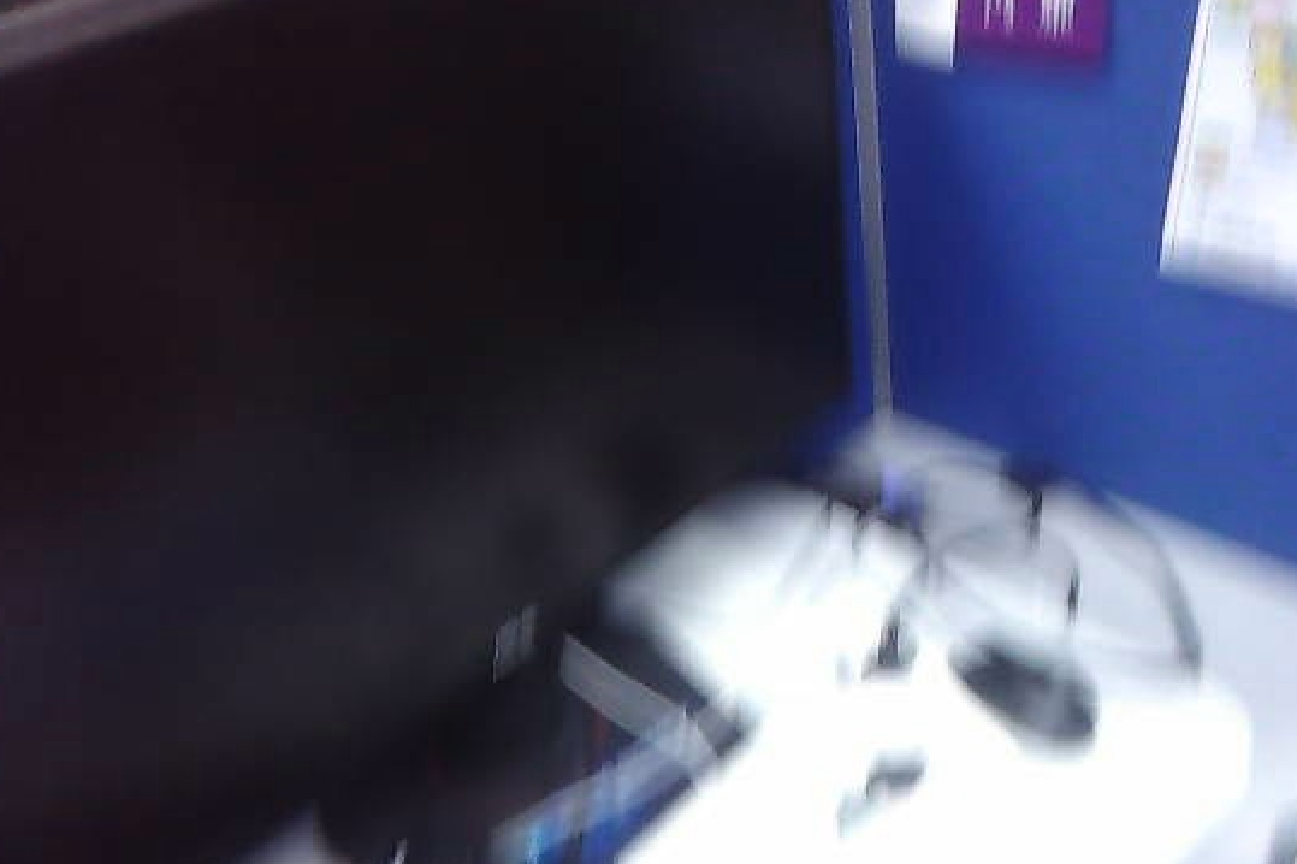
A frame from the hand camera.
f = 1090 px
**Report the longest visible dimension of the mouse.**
Approximately 8.6 centimeters.

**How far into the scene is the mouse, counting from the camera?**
Around 69.4 centimeters.

